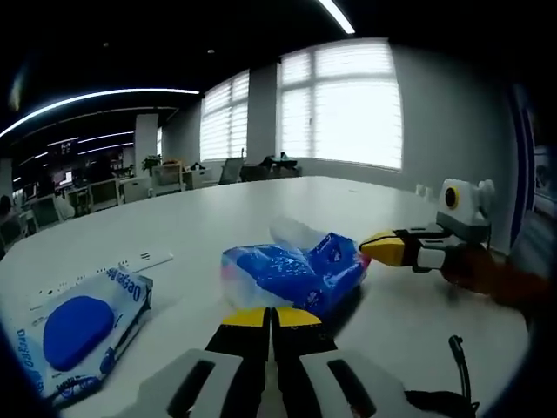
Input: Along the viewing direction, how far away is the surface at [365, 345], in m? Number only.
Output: 0.115
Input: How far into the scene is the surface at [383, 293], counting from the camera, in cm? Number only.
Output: 17.6
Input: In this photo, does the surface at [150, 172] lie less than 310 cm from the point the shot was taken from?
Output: yes
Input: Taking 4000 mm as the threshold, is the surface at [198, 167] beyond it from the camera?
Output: no
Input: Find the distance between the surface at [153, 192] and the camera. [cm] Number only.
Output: 224.5
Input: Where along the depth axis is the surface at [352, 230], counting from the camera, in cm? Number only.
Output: 36.9
